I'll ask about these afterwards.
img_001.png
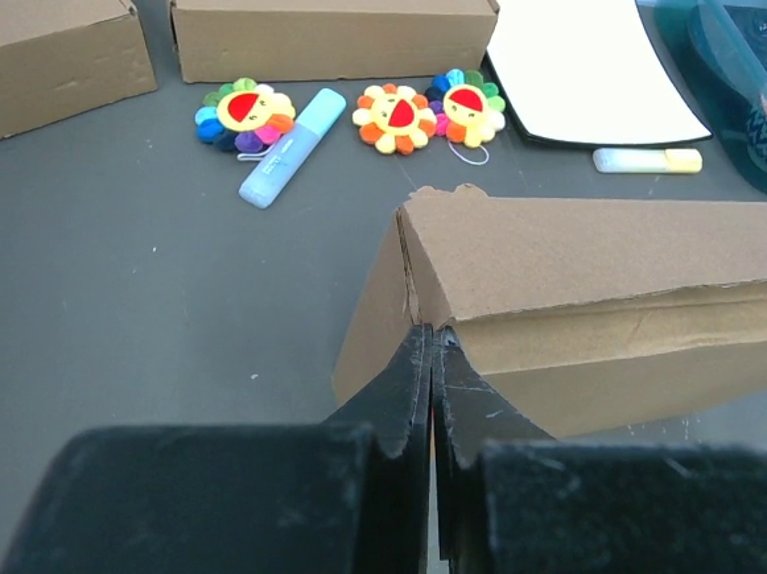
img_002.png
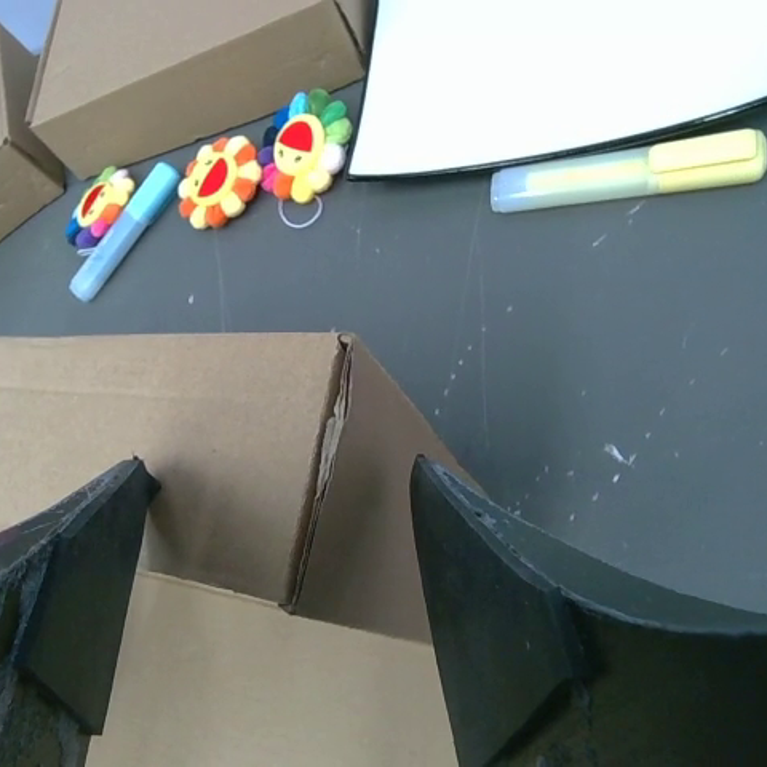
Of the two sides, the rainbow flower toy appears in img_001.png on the left.
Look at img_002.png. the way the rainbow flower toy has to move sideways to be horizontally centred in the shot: right.
